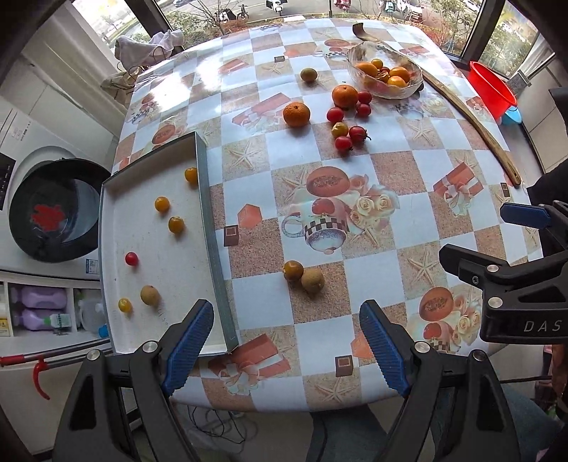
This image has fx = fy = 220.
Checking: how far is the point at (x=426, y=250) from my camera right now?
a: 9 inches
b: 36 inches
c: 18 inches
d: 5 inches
a: 9 inches

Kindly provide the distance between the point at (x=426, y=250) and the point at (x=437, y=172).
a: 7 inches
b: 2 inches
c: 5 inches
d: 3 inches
c: 5 inches

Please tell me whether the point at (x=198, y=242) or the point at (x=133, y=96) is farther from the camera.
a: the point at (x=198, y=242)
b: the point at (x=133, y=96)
b: the point at (x=133, y=96)

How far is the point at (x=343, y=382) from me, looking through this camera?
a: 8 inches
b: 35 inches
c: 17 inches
a: 8 inches

